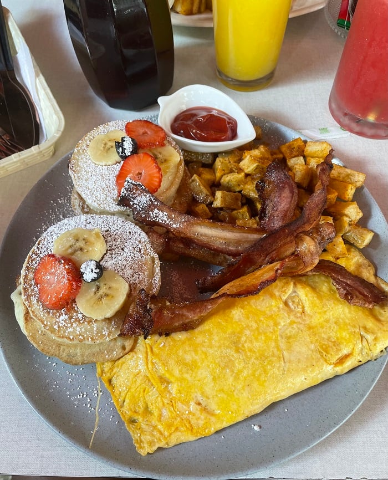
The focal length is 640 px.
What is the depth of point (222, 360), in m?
0.417
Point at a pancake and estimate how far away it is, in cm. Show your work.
Pixel: (70, 319)
Edge pixels: (44, 352), (134, 225)
Size in the image = sqrt((134 - 44)^2 + (352 - 225)^2) = 156 px
True size: about 10.6 cm
Distance from the camera = focal length * true size / size in the image = 640 * 10.6 / 156 = 43.5 cm
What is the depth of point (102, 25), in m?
0.504
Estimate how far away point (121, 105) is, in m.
0.578
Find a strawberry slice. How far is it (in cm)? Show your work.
Pixel: (57, 281)
Edge pixels: (54, 254), (60, 309)
Size in the image = sqrt((60 - 54)^2 + (309 - 254)^2) = 55 px
True size: about 3.7 cm
Distance from the camera = focal length * true size / size in the image = 640 * 3.7 / 55 = 43.1 cm
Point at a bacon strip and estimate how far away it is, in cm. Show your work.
Pixel: (240, 286)
Edge pixels: (120, 333), (321, 250)
Size in the image = sqrt((321 - 120)^2 + (333 - 250)^2) = 217 px
True size: about 14.3 cm
Distance from the camera = focal length * true size / size in the image = 640 * 14.3 / 217 = 42.2 cm
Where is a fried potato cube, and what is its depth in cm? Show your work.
Pixel: (347, 175)
Edge pixels: (331, 170), (364, 181)
Size in the image = sqrt((364 - 331)^2 + (181 - 170)^2) = 35 px
True size: about 2.6 cm
Distance from the camera = focal length * true size / size in the image = 640 * 2.6 / 35 = 47.5 cm
